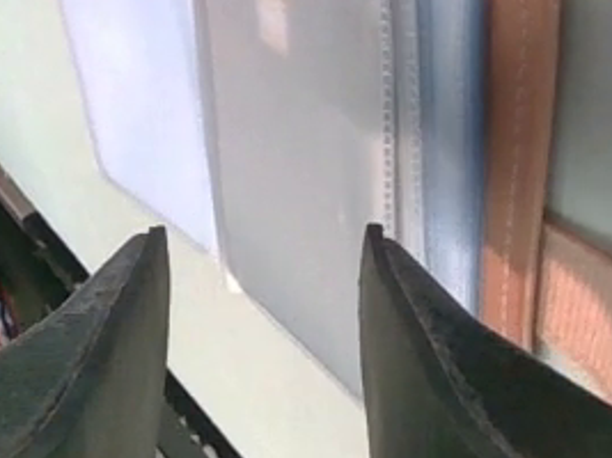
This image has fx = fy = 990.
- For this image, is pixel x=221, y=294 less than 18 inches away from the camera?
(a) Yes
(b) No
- a
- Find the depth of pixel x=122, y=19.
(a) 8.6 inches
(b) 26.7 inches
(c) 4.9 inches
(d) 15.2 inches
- a
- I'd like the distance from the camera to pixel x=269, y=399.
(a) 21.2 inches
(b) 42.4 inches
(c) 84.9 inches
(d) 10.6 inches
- d
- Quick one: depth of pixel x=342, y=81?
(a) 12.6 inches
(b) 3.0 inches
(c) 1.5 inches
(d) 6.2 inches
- d
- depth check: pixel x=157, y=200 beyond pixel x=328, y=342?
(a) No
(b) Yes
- b
